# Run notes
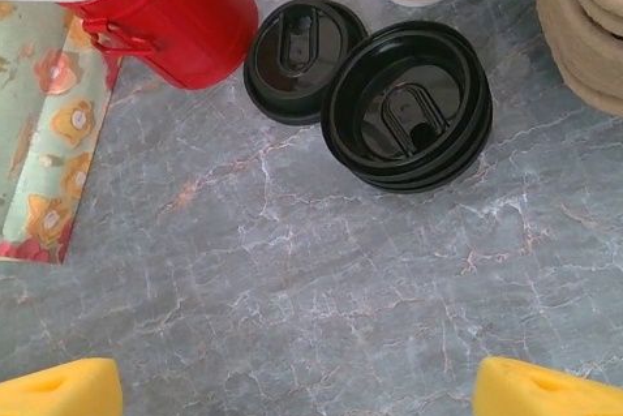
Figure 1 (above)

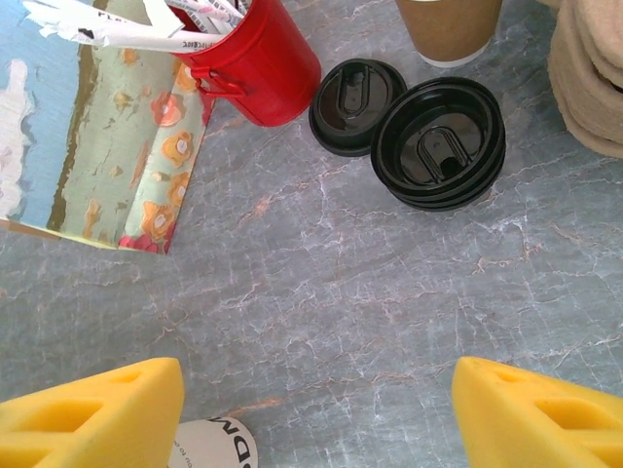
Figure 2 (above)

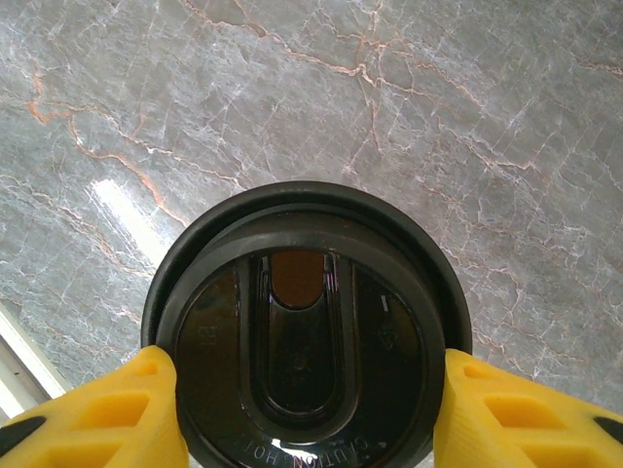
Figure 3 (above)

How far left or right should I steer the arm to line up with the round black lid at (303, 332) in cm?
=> Left by 0.4 cm.
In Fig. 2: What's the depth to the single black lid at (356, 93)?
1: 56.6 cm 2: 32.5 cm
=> 2
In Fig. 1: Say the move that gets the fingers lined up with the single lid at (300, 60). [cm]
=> Right by 0.3 cm, then up by 0.2 cm.
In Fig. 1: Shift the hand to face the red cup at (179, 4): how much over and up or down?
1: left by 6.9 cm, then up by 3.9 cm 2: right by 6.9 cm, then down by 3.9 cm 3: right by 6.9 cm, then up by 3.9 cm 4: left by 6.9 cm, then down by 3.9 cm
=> 1
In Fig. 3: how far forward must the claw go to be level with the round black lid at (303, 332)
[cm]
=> 1.1 cm.
